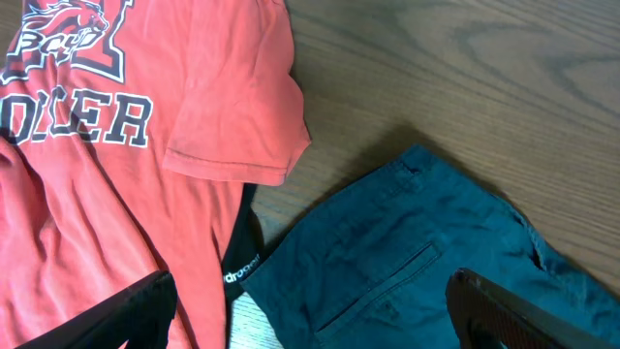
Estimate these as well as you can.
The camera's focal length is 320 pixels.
Give me the depth of the red T-shirt at (117,145).
a. 0.281 metres b. 0.125 metres c. 0.422 metres d. 0.188 metres
-> a
the camera and the black waistband at (241,262) more than 0.7 metres apart?
a. Yes b. No
-> b
Which is the more faraway one, the spot at (140,301) or the spot at (213,100)?
a. the spot at (213,100) b. the spot at (140,301)
-> a
